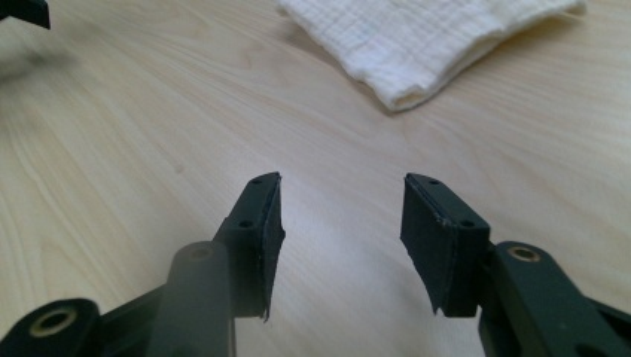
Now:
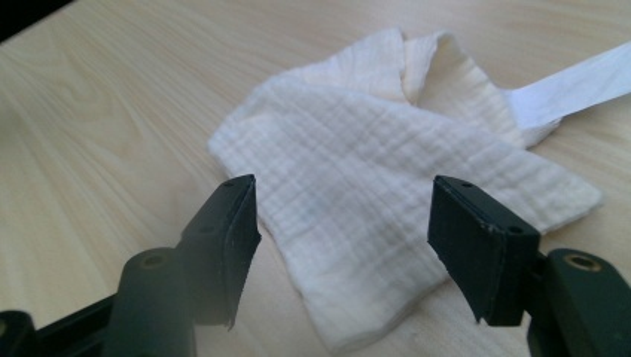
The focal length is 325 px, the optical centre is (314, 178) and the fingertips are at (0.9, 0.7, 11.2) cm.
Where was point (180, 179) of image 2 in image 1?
[249, 44]
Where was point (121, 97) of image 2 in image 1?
[185, 5]
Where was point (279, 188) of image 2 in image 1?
[338, 19]
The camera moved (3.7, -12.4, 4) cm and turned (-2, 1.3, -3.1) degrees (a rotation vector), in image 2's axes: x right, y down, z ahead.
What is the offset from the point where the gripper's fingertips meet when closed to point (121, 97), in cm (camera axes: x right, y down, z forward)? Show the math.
In image 1: (185, 5)
Lens distortion: small
Corrected for the turn = (185, 5) rotated by (2, -1.3, 3.1) degrees = (184, -19)
Disparity in y = -19 - 97 = -116 px
Pixels from centre = -19 - 178 = -197 px
Depth = (focal length * move down - pixels from centre * move ahead) / disparity = (325 * (-12.4) - (-197) * 4) / (-116) = (-4030 - (-788)) / (-116) = -3242 / (-116) = 27.9 cm
Right of the camera ~ -16.8 cm
Down from the camera ~ -7.0 cm
From the fingertips = (right, down, depth) - fingertips = (-16.8, -7.0, 27.9) - (0.9, 0.7, 11.2) = (-17.7, -7.7, 16.7) cm
Would closing now pinch that exact spot? no
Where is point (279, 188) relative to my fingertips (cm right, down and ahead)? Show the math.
In image 1: (338, 19)
Lens distortion: small
Corrected for the turn = (338, 19) rotated by (2, -1.3, 3.1) degrees = (340, 6)
Disparity in y = 6 - 188 = -182 px
Pixels from centre = 6 - 178 = -172 px
Depth = (focal length * move down - pixels from centre * move ahead) / disparity = (325 * (-12.4) - (-172) * 4) / (-182) = (-4030 - (-688)) / (-182) = -3342 / (-182) = 18.4 cm
Right of the camera = (x - centre x) * depth / focal length = (279 - 314) * 18.4 / 325 = -2.0 cm
Down from the camera = (y - centre y) * depth / focal length = (188 - 178) * 18.4 / 325 = 0.6 cm
From the fingertips = (right, down, depth) - fingertips = (-2.0, 0.6, 18.4) - (0.9, 0.7, 11.2) = (-2.9, -0.1, 7.2) cm
Would closing now pinch that exact spot? no
